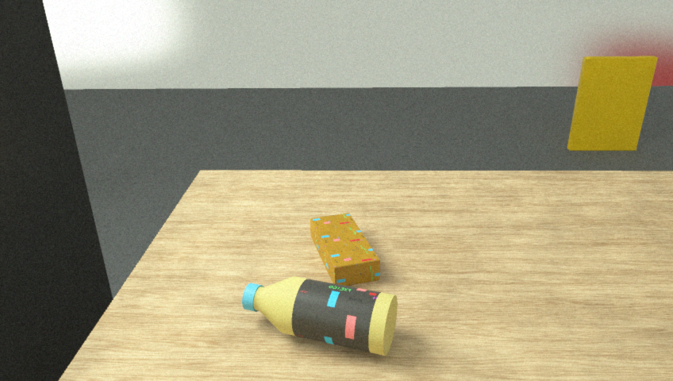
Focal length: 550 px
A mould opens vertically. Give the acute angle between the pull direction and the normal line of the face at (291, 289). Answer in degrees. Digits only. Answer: 19
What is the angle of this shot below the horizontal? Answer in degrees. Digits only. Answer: 25
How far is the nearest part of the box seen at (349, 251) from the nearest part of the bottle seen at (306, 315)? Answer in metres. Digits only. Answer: 0.053
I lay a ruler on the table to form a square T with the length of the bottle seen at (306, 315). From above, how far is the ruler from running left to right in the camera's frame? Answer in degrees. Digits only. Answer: 71
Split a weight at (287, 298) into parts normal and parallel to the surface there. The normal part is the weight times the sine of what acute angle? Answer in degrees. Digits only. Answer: 50
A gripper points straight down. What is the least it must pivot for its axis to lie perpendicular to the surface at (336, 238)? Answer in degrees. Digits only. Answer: 0
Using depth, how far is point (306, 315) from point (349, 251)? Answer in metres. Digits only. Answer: 0.154
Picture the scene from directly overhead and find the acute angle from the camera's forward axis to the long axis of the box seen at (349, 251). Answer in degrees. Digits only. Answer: 15
